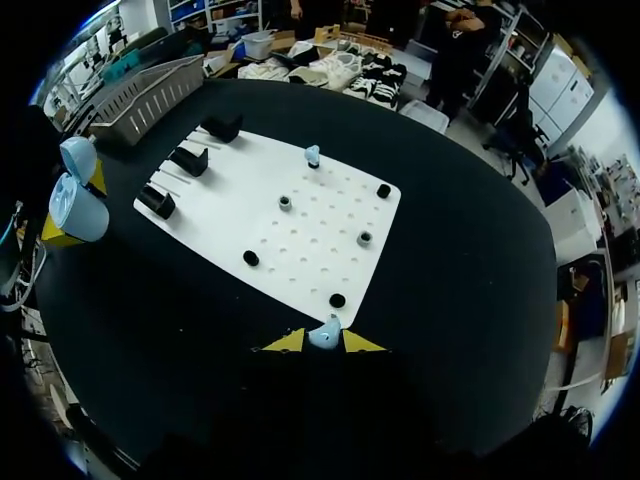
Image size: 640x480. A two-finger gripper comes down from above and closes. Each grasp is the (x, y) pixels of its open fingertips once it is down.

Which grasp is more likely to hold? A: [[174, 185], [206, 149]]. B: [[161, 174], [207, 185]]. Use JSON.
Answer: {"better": "A", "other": "slips"}

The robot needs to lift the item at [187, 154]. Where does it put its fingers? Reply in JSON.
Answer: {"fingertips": [[180, 182], [200, 150]]}

